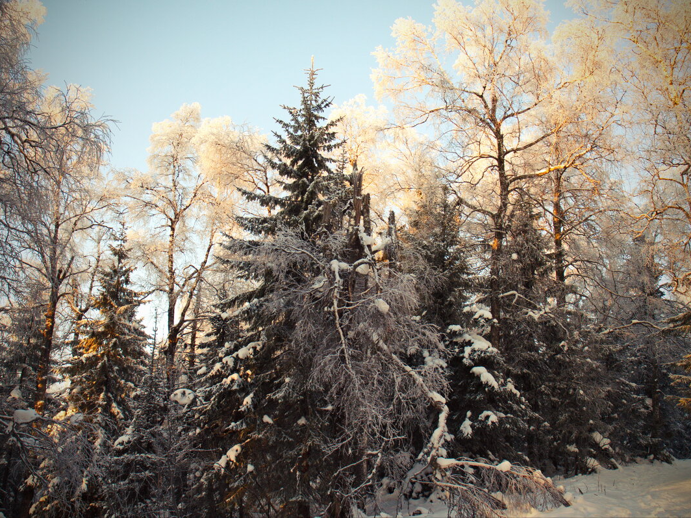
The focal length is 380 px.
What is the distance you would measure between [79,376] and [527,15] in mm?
16104

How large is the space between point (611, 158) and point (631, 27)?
12.8 feet

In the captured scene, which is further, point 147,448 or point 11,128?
point 147,448

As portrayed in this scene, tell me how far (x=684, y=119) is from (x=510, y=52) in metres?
4.48

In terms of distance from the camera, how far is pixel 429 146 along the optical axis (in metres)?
10.8

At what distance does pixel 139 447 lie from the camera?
9.72m

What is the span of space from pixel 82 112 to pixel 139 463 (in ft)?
30.3

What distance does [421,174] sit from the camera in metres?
11.8

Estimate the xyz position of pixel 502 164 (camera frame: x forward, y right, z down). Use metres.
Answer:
(10.36, 4.24, -2.55)

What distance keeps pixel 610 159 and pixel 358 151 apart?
8717 millimetres

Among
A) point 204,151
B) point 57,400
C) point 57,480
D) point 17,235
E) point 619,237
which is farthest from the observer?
point 204,151

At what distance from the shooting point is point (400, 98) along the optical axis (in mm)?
11177

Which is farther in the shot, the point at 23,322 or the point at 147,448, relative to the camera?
the point at 147,448

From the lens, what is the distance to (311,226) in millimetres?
9543

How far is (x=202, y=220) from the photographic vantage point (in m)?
14.7

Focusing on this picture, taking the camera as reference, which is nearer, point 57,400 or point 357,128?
point 57,400

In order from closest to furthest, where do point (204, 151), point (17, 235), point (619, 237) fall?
1. point (17, 235)
2. point (619, 237)
3. point (204, 151)

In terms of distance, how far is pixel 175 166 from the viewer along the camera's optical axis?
14.4m

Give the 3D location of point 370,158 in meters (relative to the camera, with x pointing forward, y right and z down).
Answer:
(16.19, 1.05, -4.30)

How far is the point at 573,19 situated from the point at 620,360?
1286 centimetres

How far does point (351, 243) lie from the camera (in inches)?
312

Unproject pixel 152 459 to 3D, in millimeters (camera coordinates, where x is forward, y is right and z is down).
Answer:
(8654, -4447, 4617)

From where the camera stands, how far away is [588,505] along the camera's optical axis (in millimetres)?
7941
